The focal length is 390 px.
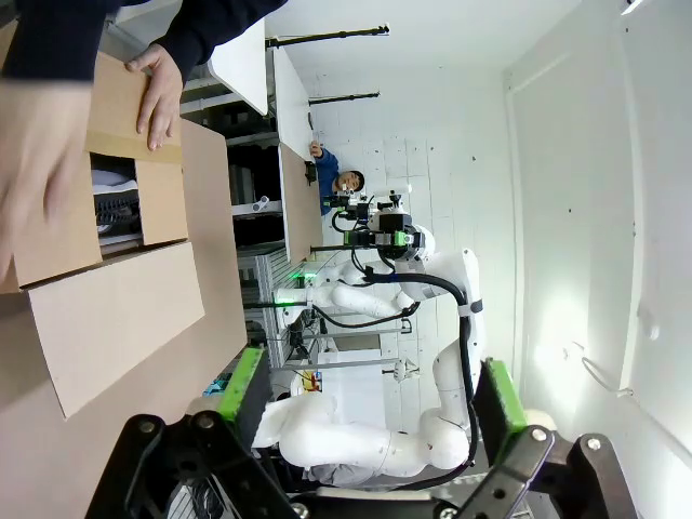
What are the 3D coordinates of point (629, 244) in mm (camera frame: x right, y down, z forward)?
(1603, -115, 1816)

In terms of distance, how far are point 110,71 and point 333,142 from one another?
2989 mm

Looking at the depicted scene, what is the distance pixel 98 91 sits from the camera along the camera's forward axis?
35.5cm

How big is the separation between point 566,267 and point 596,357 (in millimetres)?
707

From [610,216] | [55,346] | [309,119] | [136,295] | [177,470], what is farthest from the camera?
[309,119]

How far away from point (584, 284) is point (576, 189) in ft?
2.130

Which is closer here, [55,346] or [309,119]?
[55,346]

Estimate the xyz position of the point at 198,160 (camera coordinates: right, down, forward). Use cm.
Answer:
(-34.7, -24.5, 85.4)

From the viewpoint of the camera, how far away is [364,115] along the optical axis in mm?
3181

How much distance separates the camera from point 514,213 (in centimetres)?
327.4

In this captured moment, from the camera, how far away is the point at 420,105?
123.95 inches

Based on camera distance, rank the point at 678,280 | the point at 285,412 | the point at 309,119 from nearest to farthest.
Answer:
1. the point at 285,412
2. the point at 678,280
3. the point at 309,119

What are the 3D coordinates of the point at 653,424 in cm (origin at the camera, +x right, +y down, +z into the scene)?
(168.3, 87.3, 154.6)

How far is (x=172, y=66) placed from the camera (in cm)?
44.8

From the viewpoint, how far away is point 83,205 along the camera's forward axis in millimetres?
344

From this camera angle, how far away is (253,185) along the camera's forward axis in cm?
273.9

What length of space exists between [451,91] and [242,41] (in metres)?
2.415

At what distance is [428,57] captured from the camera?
9.048 feet

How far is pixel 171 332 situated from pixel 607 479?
0.535 m

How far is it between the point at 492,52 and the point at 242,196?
7.288 ft

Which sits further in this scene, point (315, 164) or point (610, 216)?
point (315, 164)

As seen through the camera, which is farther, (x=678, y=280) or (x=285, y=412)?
(x=678, y=280)

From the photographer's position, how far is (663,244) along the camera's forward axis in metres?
1.531
